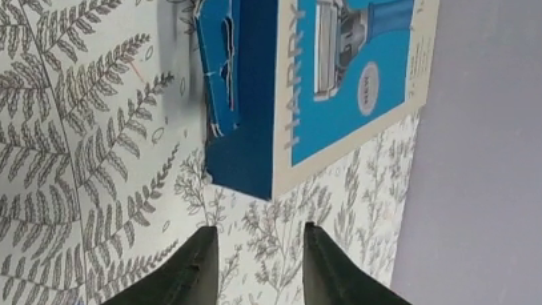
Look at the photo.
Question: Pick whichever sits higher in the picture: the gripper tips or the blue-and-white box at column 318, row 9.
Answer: In the picture, the blue-and-white box at column 318, row 9 appears higher than the gripper tips.

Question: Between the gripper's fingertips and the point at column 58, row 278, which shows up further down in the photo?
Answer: The point at column 58, row 278 is further down in the photo.

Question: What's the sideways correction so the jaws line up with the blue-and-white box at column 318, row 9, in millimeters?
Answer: Roughly 23 mm right for the blue-and-white box at column 318, row 9.

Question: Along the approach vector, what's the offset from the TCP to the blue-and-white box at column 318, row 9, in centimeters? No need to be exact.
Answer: That'd be 11 cm.

